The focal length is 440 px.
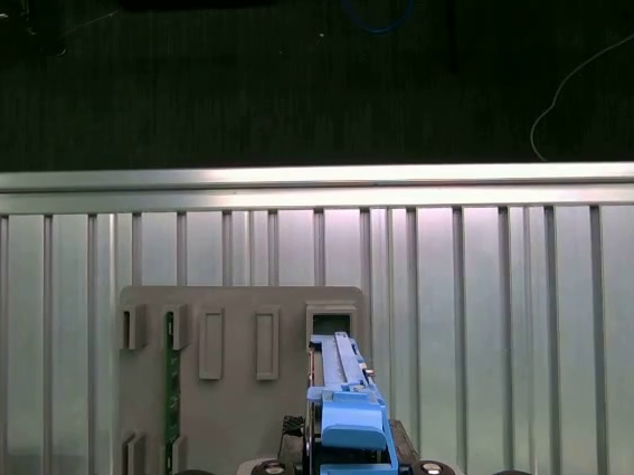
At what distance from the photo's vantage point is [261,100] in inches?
46.01

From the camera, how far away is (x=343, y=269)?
1.248ft

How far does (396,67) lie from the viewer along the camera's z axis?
3.863ft

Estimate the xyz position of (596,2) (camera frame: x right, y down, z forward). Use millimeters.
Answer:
(761, -639, 1208)

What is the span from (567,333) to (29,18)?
4.624 ft

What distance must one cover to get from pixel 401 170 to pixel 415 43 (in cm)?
94.1

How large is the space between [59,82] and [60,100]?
49 mm

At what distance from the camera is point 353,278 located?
38.0cm

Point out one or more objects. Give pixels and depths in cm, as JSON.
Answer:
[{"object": "stand", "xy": [237, 387], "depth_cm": 36.7}]

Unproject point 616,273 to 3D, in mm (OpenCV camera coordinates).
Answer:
(258, 31, 377)

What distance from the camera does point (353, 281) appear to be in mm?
380

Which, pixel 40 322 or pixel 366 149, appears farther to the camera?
pixel 366 149

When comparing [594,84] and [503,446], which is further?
[594,84]

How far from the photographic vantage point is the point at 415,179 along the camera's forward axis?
1.255 feet

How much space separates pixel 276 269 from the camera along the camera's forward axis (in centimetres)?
38.0

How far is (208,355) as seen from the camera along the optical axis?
1.191 feet

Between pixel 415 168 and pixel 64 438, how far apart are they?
1.259 ft
